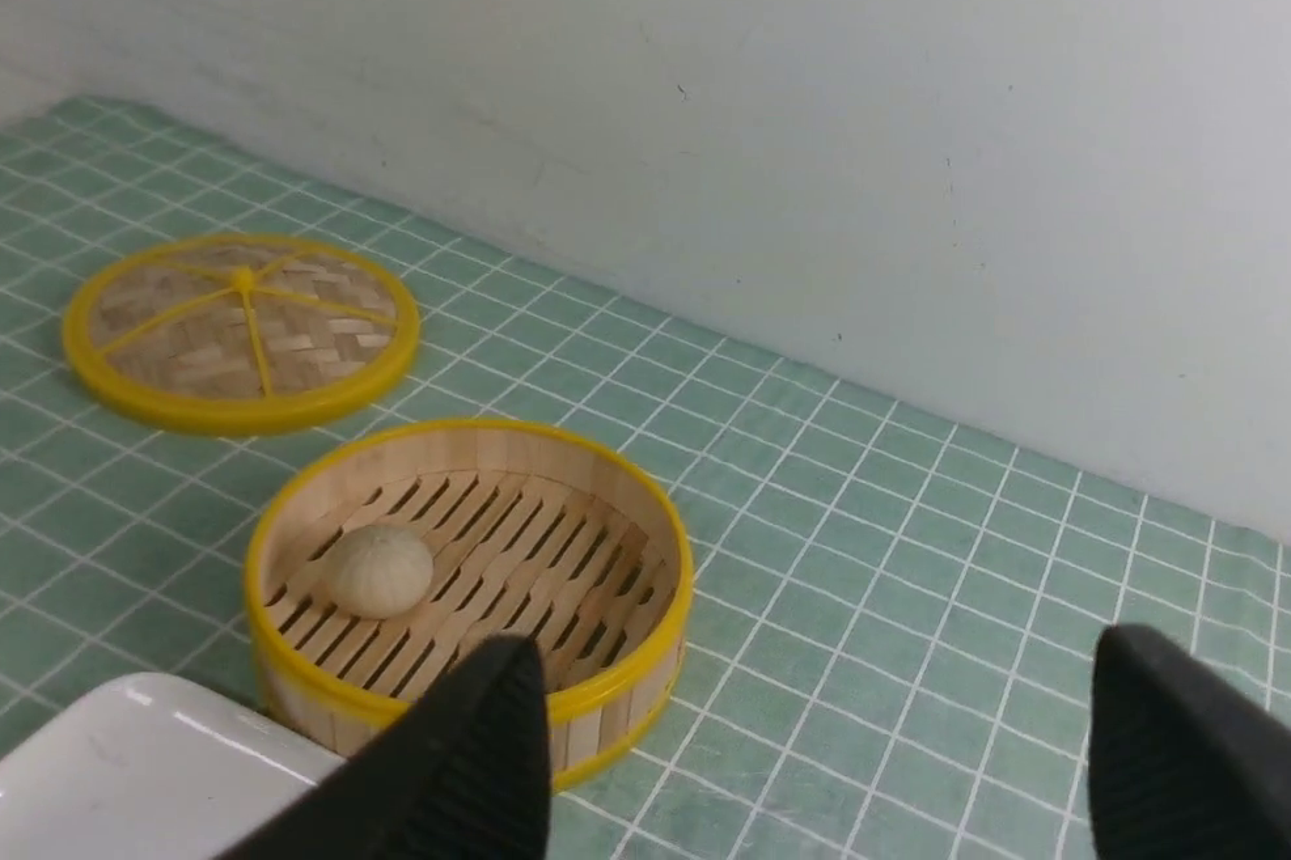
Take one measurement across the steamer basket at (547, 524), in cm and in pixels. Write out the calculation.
Physical span ≈ 22.0 cm
Edge pixels: (246, 560), (684, 627)
Span in pixels = √((684 - 246)² + (627 - 560)²) = 443 px
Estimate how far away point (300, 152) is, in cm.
104.3
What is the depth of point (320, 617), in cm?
61.5
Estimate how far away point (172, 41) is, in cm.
103.7
